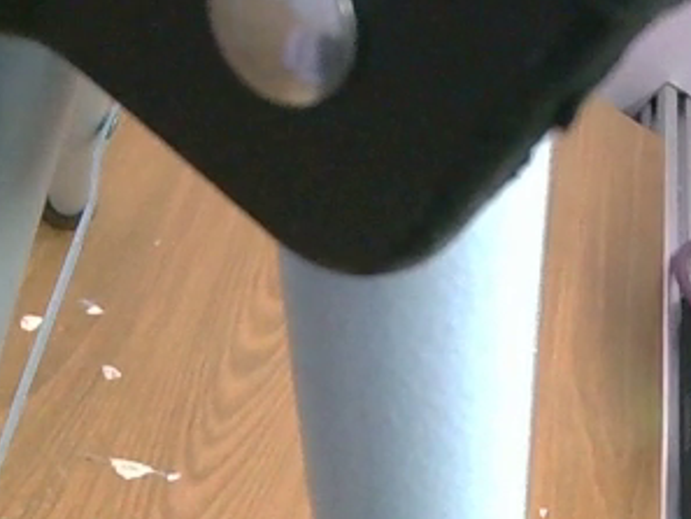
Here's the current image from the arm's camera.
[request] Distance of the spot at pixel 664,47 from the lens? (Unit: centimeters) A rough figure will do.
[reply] About 64 centimeters.
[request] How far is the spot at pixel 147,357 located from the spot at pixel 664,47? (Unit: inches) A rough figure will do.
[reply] About 18 inches.
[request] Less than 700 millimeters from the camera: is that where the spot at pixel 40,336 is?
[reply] Yes.
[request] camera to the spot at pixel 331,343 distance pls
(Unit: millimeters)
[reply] About 49 millimeters.
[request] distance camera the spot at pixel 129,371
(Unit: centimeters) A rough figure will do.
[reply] About 32 centimeters.
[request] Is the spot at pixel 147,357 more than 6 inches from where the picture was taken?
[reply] Yes.
